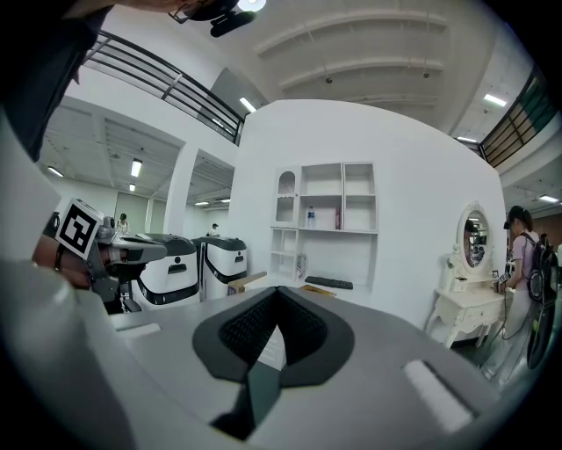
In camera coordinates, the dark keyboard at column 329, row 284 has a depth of 112 centimeters.
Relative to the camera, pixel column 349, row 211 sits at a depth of 127 centimeters.
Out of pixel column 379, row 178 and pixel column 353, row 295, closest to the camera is pixel column 353, row 295.
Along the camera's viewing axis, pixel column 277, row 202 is 135 centimeters out.
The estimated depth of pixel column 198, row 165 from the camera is 239 centimeters.
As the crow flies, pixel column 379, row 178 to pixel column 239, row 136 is 265 centimeters.
